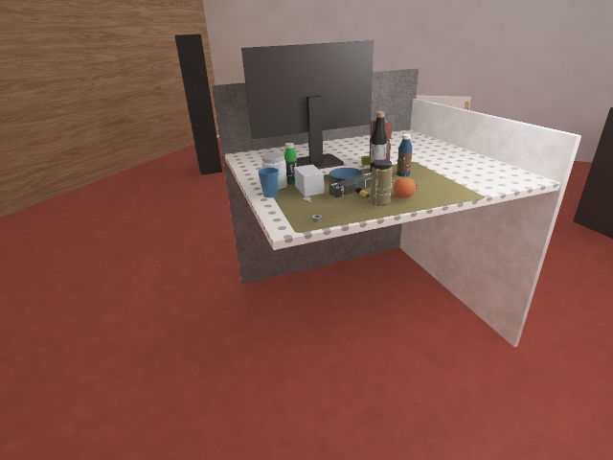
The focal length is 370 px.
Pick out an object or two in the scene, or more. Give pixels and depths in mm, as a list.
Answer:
- box (308, 180): 1268 mm
- jar (381, 182): 1153 mm
- cup (269, 181): 1257 mm
- bowl (345, 173): 1461 mm

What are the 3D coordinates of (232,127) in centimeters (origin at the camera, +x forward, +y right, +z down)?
(176.9, -35.5, -48.8)

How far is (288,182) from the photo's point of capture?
1401 millimetres

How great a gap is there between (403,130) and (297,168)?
0.996 metres

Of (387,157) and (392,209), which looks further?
(387,157)

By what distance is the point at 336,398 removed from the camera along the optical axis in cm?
146.6

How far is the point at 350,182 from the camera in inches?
50.85

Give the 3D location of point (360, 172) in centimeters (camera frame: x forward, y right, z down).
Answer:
(142.7, 20.9, -22.4)

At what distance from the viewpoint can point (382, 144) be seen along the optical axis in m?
1.414

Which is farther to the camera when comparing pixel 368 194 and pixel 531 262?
pixel 531 262

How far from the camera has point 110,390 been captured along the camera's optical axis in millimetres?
1545

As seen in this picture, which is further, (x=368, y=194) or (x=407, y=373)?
(x=407, y=373)

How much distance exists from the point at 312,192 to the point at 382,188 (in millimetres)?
254

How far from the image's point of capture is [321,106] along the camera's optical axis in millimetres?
1491

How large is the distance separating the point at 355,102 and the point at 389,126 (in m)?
0.209

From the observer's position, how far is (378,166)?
3.723 feet

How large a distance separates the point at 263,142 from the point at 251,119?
1.322ft

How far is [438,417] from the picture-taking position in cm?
137.6
